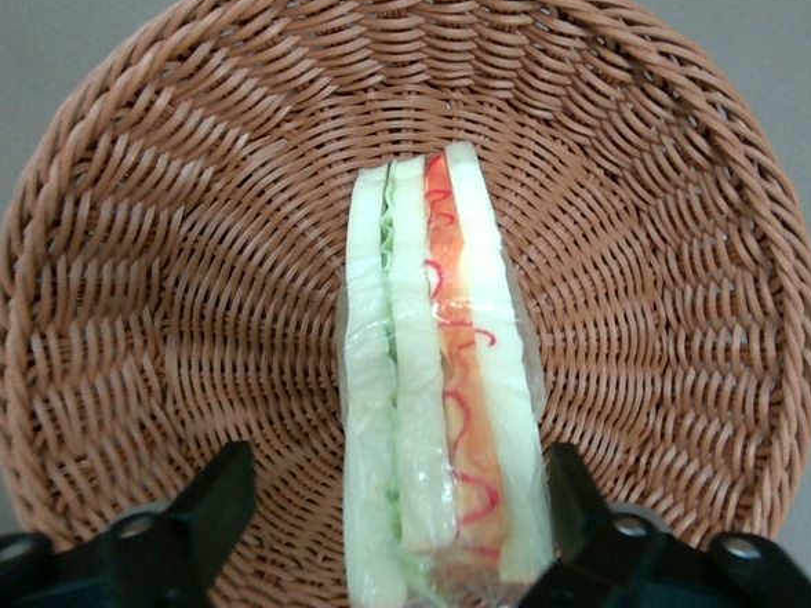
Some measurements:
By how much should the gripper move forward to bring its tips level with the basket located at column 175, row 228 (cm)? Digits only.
6.7
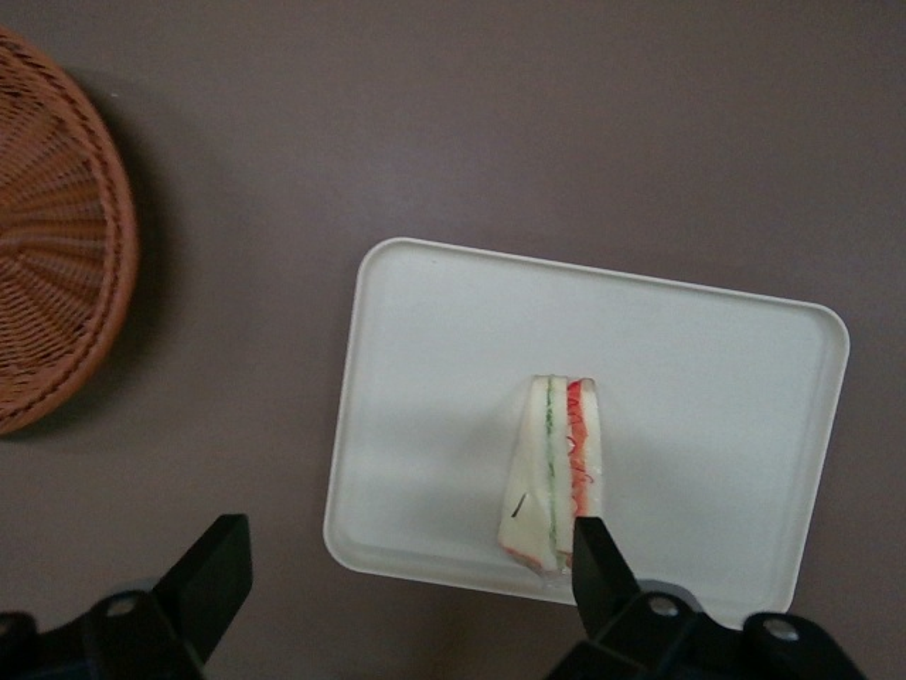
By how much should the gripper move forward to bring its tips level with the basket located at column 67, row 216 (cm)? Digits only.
26.7
